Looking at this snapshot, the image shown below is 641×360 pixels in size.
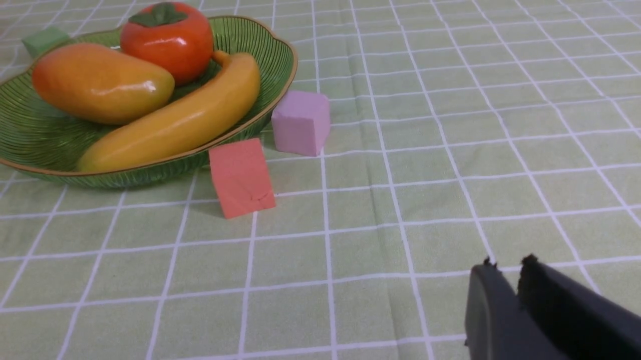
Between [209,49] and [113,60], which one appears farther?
[209,49]

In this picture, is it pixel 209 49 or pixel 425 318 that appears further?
pixel 209 49

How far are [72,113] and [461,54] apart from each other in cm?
35.1

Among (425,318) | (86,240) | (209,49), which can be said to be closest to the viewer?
(425,318)

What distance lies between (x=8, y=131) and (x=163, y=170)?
0.152 metres

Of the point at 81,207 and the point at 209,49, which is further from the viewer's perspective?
the point at 209,49

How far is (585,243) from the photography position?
271 mm

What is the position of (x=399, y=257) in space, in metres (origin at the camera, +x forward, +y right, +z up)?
(0.273, 0.042, -0.042)

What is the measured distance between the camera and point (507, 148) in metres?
0.340

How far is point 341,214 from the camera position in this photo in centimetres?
30.2

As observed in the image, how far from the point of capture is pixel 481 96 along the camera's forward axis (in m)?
0.393

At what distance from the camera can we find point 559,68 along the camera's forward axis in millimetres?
418

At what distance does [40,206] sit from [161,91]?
4.76 inches

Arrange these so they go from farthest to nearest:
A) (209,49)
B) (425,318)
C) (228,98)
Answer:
(209,49), (228,98), (425,318)

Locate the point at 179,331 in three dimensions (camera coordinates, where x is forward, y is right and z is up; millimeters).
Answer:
(246, -81, -78)

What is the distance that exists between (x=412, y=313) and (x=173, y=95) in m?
0.303

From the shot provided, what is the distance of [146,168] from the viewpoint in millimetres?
293

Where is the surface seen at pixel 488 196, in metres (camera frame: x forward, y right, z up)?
(0.304, 0.106, -0.006)

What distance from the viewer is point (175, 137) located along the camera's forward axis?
32.3cm

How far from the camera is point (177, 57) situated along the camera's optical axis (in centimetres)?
38.9

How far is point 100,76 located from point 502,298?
34.0 centimetres

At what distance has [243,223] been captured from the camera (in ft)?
0.989

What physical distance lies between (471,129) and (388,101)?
0.077 meters
